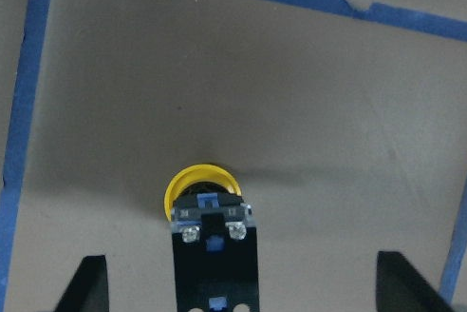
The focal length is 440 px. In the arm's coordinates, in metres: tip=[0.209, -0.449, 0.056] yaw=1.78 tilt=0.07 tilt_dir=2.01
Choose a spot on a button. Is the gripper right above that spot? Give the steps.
Button: pixel (212, 256)
Where the gripper would land: (239, 262)
Error right in the image ~ -0.010 m
Error up in the image ~ 0.005 m
Image right, in the arm's axes = (cos(yaw), sin(yaw)) = (cos(1.78), sin(1.78)) = (-0.208, 0.978)
Image up, in the arm's axes = (-sin(yaw), cos(yaw)) = (-0.978, -0.208)
Move = error right * image right + error up * image up = -0.010 * (-0.208, 0.978) + 0.005 * (-0.978, -0.208) = (-0.003, -0.011) m
New position = tip + move = (0.209, -0.449) + (-0.003, -0.011) = (0.206, -0.460) m
Distance to move = sqrt((-0.003)**2 + (-0.011)**2) = 0.011 m
Lined up (within 0.02 m)? 0.011 < 0.02, so yes
